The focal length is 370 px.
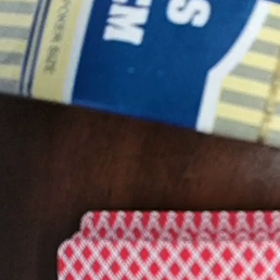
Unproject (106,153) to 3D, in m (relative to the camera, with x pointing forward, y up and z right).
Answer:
(0.088, -0.003, -0.008)

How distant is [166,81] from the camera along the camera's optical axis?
0.065m

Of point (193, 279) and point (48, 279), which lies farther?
point (48, 279)

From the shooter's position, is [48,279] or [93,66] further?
[48,279]

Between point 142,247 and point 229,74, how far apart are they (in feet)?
0.113

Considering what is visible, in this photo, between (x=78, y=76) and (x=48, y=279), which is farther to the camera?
(x=48, y=279)

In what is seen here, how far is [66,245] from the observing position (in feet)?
0.217

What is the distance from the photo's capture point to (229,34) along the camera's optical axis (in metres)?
0.062

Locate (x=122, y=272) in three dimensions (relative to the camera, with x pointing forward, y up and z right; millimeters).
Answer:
(63, -24, -4)

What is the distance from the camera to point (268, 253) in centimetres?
5.9

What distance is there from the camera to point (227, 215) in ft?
0.244

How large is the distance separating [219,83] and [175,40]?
0.011 m

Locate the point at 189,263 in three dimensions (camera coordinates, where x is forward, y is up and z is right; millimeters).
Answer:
(61, -22, 8)

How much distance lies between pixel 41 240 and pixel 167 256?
0.045m

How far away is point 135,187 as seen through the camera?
0.288 feet

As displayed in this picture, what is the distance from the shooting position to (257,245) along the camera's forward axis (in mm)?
60

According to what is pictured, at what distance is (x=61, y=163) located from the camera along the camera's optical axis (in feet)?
0.297

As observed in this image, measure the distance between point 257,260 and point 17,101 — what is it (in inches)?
2.71

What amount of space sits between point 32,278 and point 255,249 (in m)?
0.065

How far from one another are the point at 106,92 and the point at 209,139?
0.029 meters

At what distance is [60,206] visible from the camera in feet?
0.300
